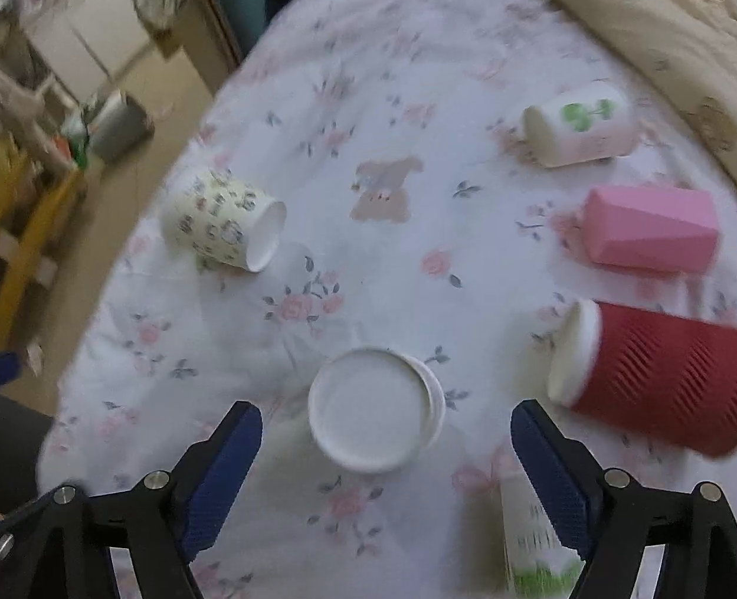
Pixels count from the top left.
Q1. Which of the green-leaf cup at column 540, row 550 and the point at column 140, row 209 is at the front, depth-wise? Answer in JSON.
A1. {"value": "green-leaf cup at column 540, row 550"}

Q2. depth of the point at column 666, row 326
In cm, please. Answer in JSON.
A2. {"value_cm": 14}

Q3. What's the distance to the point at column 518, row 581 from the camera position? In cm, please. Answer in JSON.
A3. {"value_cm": 12}

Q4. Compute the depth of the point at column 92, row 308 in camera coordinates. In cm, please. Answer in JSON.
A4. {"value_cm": 92}

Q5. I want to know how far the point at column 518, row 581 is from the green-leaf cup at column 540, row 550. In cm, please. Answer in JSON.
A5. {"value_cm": 2}

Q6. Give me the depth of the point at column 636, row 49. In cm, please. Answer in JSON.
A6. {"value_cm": 25}

